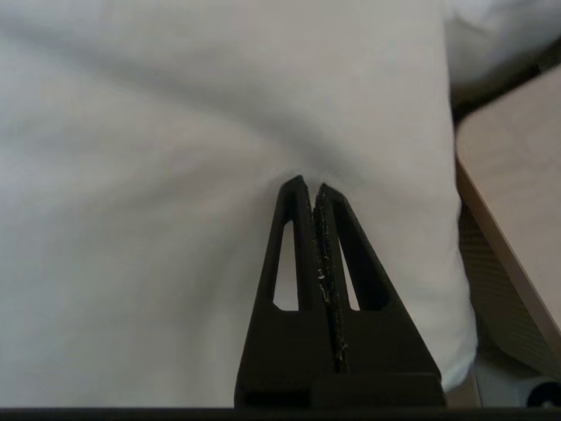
Q: Can you tell how far the surface at x=537, y=289 is from the camera?
A: 0.195 m
Q: Is the camera more than 0.077 m away from the surface at x=393, y=259? True or false?
A: True
Q: How far back from the lens is the surface at x=550, y=56?
A: 0.232 m
Q: Range to the surface at x=491, y=217?
A: 0.201 m
